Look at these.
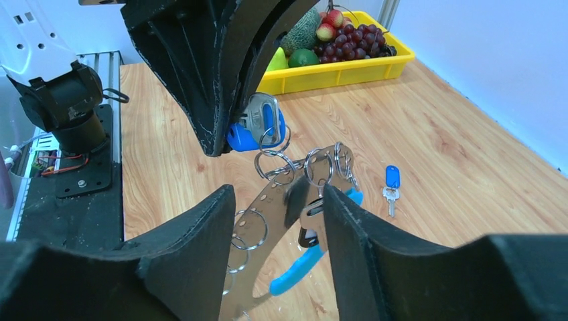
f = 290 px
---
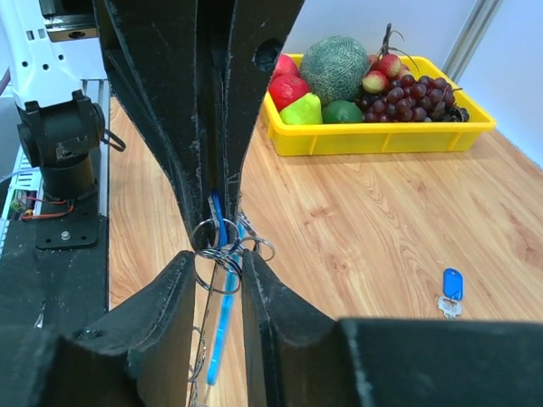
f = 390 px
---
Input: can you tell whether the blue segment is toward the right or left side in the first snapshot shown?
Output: Right.
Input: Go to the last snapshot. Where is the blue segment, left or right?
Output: Right.
